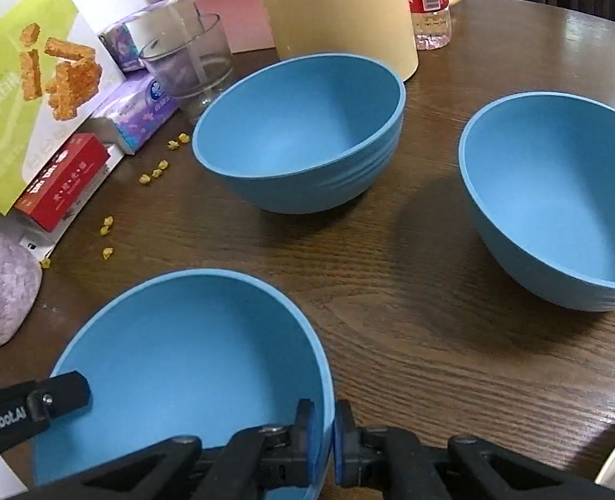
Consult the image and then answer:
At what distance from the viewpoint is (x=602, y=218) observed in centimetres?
22.5

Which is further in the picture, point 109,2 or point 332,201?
point 109,2

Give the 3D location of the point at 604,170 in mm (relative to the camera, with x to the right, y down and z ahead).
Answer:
(198, -63, 220)

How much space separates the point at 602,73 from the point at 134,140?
529mm

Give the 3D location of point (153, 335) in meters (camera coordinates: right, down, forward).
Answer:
(-0.076, 0.040, 0.187)

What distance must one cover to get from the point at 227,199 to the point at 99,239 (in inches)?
5.61

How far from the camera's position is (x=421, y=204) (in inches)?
11.15

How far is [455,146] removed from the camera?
31.0 centimetres

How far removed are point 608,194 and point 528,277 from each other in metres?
0.12

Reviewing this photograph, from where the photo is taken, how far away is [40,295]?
350 mm

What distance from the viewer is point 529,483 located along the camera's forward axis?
0.209 feet

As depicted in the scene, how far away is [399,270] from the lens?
0.26 m

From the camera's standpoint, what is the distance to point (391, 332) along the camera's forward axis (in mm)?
234

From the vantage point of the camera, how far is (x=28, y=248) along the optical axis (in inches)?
15.76

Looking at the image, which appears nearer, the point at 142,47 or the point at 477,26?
the point at 142,47

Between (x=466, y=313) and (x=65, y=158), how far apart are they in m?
0.41

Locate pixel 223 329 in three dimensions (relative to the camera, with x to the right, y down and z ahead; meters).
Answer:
(-0.040, 0.037, 0.186)

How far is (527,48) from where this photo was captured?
384 mm

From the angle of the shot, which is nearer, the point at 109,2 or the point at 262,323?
the point at 262,323

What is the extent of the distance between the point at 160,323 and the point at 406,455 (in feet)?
0.47

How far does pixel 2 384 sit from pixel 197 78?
0.35 metres

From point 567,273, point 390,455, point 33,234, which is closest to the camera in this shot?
point 390,455

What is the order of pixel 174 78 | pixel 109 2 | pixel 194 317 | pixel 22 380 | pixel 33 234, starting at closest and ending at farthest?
pixel 194 317 < pixel 22 380 < pixel 174 78 < pixel 33 234 < pixel 109 2
